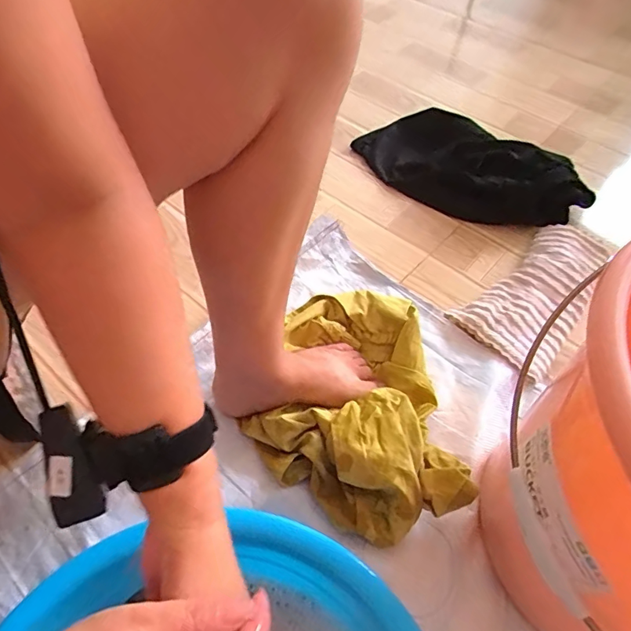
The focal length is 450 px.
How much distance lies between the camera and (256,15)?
0.223 meters

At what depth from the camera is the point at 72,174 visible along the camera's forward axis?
8.08 inches

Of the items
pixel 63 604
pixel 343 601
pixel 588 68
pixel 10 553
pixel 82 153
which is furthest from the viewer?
pixel 588 68

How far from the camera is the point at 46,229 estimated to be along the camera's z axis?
0.723 feet

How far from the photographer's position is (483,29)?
3.833 feet

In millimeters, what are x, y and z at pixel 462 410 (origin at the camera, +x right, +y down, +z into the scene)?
(175, 114, 541)

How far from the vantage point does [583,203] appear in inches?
29.02

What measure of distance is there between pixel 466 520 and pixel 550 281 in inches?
14.00

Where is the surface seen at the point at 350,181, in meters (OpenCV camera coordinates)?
(0.062, -0.238, 0.811)

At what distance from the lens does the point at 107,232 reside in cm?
22.2

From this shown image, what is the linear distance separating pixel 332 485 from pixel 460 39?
1.148 metres

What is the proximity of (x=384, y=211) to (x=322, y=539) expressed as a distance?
0.545 meters

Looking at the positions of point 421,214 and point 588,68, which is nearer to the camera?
point 421,214

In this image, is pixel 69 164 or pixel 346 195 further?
pixel 346 195

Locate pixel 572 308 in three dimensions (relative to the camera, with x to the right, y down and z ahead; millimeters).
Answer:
(349, -10, 625)

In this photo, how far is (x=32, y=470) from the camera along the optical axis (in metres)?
0.459

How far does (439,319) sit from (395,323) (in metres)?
0.086

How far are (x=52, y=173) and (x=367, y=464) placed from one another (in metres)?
0.349

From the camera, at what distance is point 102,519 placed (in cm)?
44.2

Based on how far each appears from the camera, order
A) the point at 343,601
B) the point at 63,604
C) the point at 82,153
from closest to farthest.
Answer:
the point at 82,153 → the point at 63,604 → the point at 343,601

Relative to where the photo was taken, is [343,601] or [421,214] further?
[421,214]

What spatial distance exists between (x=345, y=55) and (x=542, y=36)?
1.071 m

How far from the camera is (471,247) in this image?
0.710m
